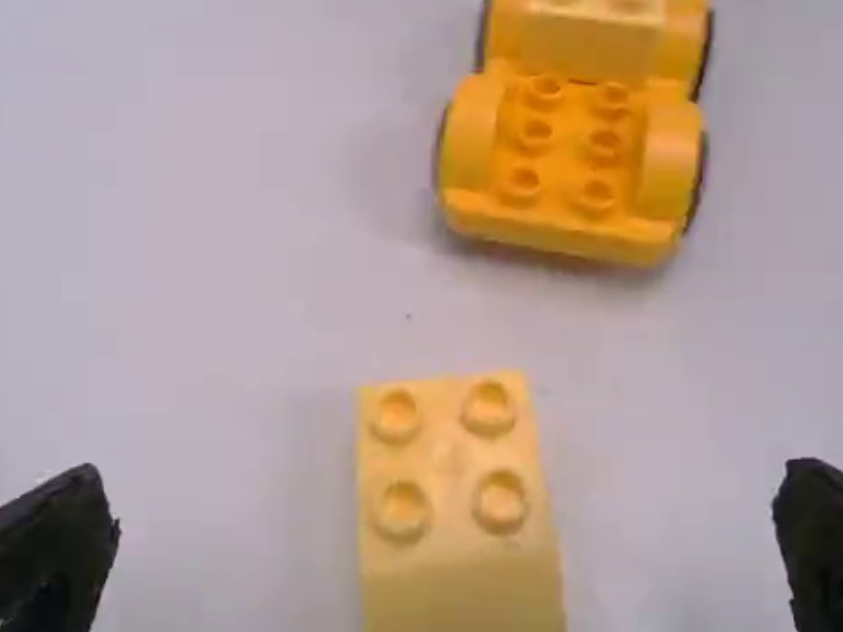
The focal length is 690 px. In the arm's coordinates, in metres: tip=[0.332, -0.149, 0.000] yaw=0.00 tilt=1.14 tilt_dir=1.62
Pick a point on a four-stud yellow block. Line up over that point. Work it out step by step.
Four-stud yellow block: pixel (460, 562)
Where the gripper would land: (458, 540)
Error right in the image ≈ 0.000 m
Error up in the image ≈ -0.003 m
Image right, in the arm's axes = (cos(yaw), sin(yaw)) = (cos(0.00), sin(0.00)) = (1.000, 0.000)
Image up, in the arm's axes = (-sin(yaw), cos(yaw)) = (0.000, 1.000)
Move = error right × image right + error up × image up = 0.000 × (1.000, 0.000) + (-0.003) × (0.000, 1.000) = (0.000, -0.003) m
New position = tip + move = (0.332, -0.149) + (0.000, -0.003) = (0.332, -0.152) m
Length of the move = √(0.000² + (-0.003)²) = 0.003 m
Lined up already (within 0.02 m)? 0.003 < 0.02, so yes
